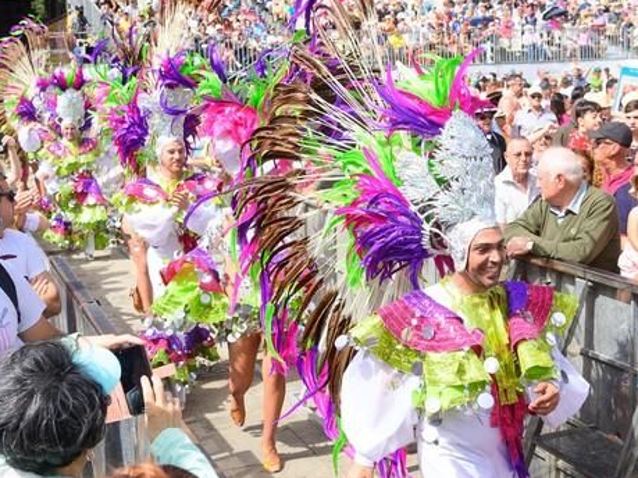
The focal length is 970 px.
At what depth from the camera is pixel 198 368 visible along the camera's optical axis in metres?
6.77

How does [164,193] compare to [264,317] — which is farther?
[164,193]

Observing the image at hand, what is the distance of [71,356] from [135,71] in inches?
299

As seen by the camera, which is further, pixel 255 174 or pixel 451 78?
pixel 255 174

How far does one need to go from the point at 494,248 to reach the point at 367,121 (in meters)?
0.85

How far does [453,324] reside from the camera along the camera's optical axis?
323cm

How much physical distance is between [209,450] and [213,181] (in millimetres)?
2000

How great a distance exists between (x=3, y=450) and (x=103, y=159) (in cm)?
933

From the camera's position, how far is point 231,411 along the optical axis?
585cm

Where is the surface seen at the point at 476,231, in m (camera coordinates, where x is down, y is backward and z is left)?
(-0.03, -3.18, -0.52)

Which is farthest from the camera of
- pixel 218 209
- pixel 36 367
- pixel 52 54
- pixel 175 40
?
pixel 52 54

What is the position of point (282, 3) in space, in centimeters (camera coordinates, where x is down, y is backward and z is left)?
(-605, -2481, 93)

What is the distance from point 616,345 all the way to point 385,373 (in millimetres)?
1182

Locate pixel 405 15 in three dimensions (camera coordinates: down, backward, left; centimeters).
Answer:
(-552, -2387, -213)

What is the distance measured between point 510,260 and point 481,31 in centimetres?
1893

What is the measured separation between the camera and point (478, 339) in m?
3.20

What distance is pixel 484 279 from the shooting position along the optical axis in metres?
3.24

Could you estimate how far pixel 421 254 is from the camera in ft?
11.5

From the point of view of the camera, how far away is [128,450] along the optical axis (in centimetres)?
293

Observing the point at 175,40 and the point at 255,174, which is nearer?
the point at 255,174

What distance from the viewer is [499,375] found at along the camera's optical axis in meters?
3.25

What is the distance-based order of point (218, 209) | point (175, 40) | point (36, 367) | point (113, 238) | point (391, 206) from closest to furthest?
point (36, 367), point (391, 206), point (218, 209), point (175, 40), point (113, 238)

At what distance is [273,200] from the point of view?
4.17 metres
